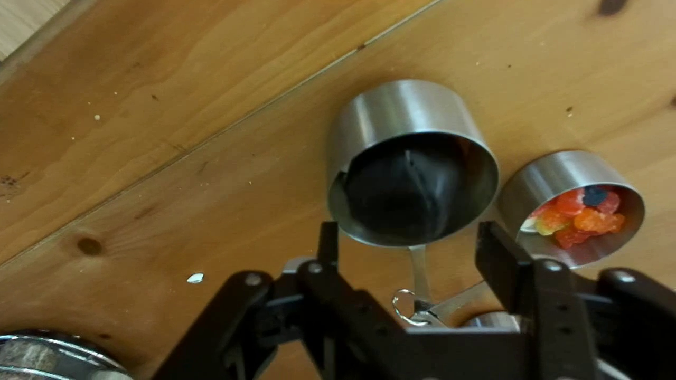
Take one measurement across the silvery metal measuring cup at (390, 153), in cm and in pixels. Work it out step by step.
Actual span ≈ 8.8 cm
Edges: (345, 106), (462, 227)
Span in pixels = √((462 - 345)² + (227 - 106)²) = 168 px
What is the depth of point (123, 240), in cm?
27.3
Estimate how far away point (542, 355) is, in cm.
7.6
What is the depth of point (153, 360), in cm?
38.2
